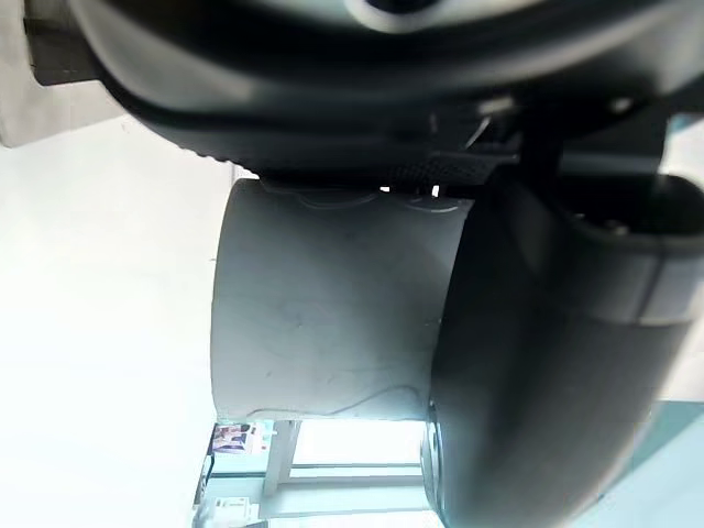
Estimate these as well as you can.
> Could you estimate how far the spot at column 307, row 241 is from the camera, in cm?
7 centimetres.
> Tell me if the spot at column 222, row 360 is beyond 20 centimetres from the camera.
No.
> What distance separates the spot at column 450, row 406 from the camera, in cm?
7 centimetres.
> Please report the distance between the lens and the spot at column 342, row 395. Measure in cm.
8 centimetres.
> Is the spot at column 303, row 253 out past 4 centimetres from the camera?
Yes.
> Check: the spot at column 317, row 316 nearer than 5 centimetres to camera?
No.
